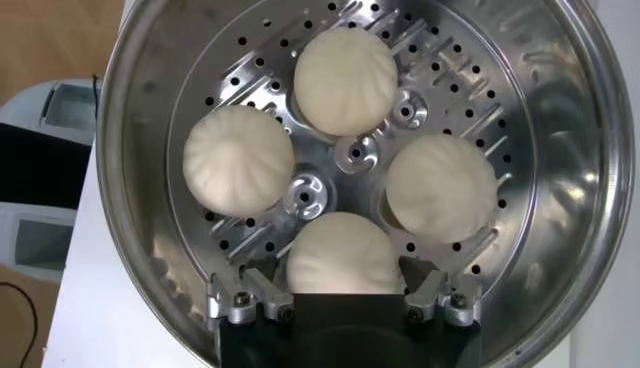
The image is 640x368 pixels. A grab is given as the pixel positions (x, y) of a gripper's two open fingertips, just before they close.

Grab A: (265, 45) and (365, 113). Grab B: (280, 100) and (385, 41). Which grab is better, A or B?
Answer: B

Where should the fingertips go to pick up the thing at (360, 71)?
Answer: [[282, 80], [405, 95]]

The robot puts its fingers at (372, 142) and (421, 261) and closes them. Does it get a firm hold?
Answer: No

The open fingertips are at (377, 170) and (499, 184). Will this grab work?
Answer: Yes

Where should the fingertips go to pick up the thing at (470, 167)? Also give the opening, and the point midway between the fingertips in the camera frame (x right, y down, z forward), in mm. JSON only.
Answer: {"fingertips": [[416, 128], [457, 252]], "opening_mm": 90, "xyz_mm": [79, 2, 228]}

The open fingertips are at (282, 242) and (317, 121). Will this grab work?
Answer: No

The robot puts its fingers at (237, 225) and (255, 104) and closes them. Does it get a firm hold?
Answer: Yes

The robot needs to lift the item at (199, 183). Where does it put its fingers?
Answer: [[222, 224], [261, 105]]

